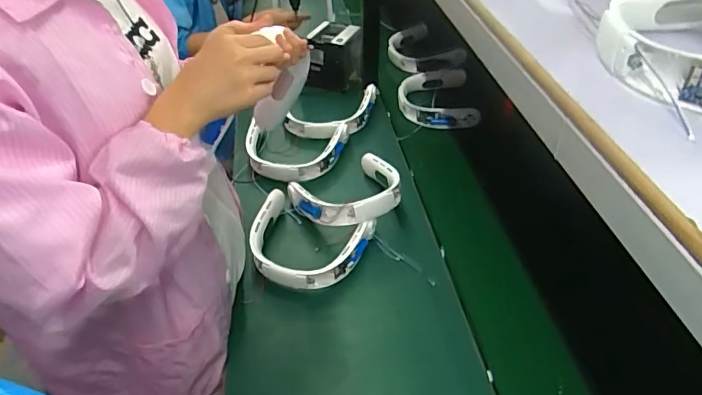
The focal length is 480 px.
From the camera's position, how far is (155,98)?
0.526 metres

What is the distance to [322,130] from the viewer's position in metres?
1.165

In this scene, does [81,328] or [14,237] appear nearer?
[14,237]

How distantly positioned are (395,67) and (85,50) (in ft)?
3.334

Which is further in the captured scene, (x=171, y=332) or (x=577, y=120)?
(x=171, y=332)

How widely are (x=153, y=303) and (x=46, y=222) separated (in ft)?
0.761

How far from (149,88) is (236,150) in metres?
0.588

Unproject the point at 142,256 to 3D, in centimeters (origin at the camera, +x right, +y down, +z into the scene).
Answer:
(-21.8, 6.2, 50.7)

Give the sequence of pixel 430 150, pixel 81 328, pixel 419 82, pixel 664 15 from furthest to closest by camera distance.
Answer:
1. pixel 419 82
2. pixel 430 150
3. pixel 81 328
4. pixel 664 15

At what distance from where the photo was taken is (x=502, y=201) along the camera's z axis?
40.49 inches

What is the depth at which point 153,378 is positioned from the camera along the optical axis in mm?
664

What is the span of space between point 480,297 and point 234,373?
1.551 ft

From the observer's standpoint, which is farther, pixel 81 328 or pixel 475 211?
pixel 475 211

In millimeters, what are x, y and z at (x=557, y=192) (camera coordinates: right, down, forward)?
(400, -9, 941)

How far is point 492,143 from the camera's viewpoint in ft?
3.692

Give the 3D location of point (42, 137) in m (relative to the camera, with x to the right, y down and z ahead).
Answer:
(-0.263, -0.051, 0.414)

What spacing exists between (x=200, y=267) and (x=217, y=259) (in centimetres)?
2.7

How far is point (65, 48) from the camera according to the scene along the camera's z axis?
43.3 centimetres

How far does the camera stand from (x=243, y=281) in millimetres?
850

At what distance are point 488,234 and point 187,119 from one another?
691 mm

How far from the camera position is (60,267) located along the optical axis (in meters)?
0.423

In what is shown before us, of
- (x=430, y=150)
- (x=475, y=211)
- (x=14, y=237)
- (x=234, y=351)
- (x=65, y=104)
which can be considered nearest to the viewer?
(x=14, y=237)

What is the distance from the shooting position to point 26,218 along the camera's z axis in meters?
0.403
